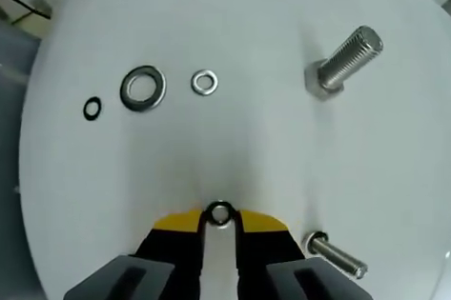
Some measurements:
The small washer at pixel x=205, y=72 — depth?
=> 14cm.
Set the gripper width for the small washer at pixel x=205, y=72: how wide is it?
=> 2cm.
